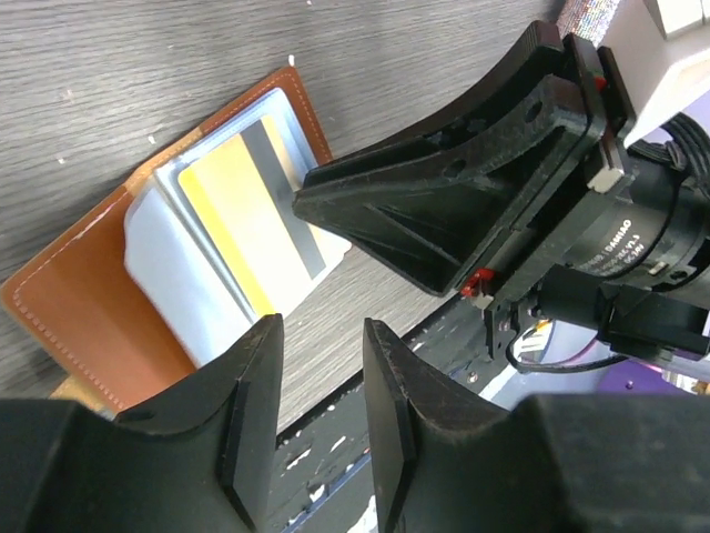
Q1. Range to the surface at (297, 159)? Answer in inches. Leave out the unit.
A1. 9

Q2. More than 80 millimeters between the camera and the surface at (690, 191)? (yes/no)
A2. Yes.

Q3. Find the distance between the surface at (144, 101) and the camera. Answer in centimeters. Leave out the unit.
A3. 18

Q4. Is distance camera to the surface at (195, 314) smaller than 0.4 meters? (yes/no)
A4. Yes.

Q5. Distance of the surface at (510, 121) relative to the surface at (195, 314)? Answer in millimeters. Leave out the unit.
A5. 145

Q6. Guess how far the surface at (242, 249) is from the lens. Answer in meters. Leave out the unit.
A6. 0.22

